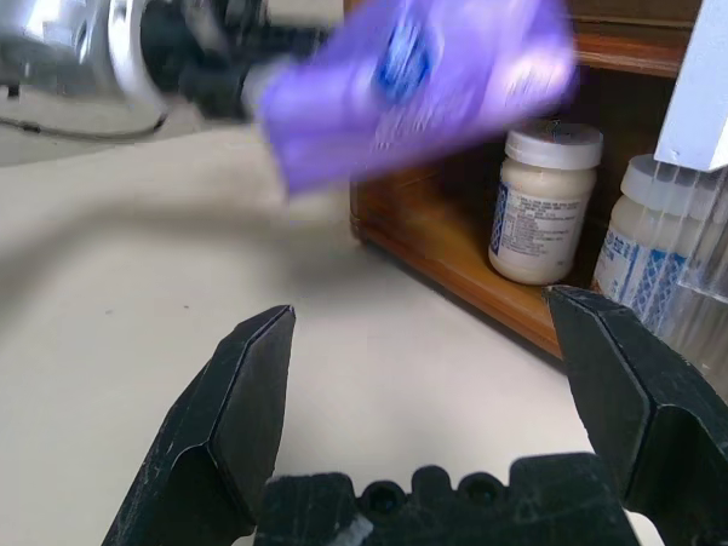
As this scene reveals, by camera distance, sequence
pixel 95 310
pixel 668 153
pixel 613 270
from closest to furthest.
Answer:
pixel 668 153, pixel 613 270, pixel 95 310

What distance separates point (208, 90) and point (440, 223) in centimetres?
18.3

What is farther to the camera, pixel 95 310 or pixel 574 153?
pixel 95 310

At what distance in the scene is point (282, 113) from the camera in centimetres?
17.1

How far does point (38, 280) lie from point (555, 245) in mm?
326

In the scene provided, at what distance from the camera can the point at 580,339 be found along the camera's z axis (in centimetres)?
9.0

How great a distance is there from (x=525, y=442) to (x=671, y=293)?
0.296ft

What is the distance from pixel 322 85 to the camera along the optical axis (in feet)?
0.544

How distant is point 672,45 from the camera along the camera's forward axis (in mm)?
176

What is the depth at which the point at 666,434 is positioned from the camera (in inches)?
2.61

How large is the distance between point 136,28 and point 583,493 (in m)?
0.243

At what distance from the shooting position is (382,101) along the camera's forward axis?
0.164 m

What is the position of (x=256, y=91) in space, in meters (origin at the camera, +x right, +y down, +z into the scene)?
(-0.047, -0.080, 0.209)

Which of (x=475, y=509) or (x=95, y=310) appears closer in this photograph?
(x=475, y=509)

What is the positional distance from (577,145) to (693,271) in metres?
0.073

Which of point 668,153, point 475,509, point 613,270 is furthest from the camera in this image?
point 613,270

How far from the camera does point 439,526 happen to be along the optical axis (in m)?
0.056

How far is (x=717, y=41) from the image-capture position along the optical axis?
0.147 m

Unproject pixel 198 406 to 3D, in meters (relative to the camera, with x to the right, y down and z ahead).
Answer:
(-0.025, 0.020, 0.072)

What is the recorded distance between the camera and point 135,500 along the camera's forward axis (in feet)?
0.201

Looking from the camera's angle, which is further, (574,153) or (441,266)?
(441,266)

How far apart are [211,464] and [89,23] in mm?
223

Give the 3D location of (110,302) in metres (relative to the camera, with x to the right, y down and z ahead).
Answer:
(-0.160, 0.018, 0.299)
